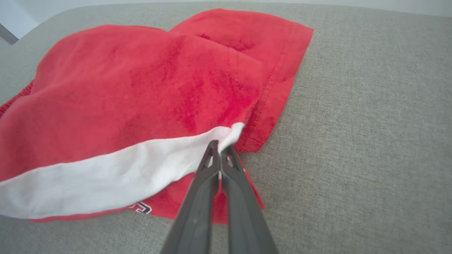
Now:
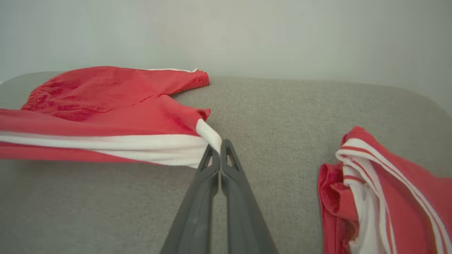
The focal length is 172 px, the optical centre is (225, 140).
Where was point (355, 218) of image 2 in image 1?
out of view
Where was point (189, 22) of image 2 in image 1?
out of view
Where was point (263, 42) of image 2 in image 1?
out of view
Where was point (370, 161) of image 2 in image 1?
out of view
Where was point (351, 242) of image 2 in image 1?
out of view
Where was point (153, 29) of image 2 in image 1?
out of view
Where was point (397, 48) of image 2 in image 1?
out of view
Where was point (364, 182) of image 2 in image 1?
out of view
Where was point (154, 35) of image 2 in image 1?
out of view
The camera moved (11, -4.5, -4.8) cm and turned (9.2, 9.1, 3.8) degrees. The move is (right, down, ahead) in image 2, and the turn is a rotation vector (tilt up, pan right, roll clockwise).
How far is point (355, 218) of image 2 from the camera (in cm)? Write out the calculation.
Match in image 1: out of view, so can't triangulate
Estimated depth ≈ 13.6 cm
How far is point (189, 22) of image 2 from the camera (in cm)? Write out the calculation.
Match in image 1: out of view, so can't triangulate
Estimated depth ≈ 41.7 cm
